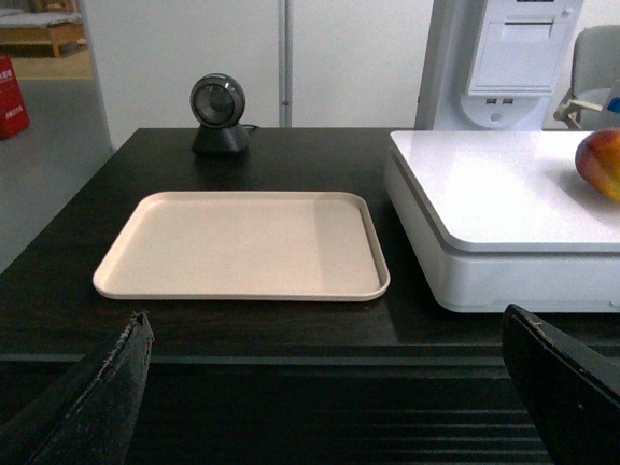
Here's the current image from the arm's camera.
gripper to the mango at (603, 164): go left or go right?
Right
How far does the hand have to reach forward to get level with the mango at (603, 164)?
298 millimeters
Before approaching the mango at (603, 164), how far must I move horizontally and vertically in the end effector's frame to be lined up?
289 millimeters right, 84 millimeters down
